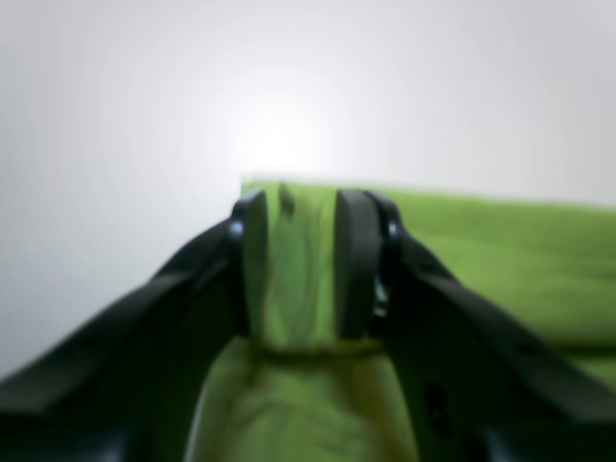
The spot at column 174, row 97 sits 18.2 cm from the camera.
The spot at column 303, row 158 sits 17.1 cm from the camera.
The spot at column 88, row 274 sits 15.6 cm from the camera.
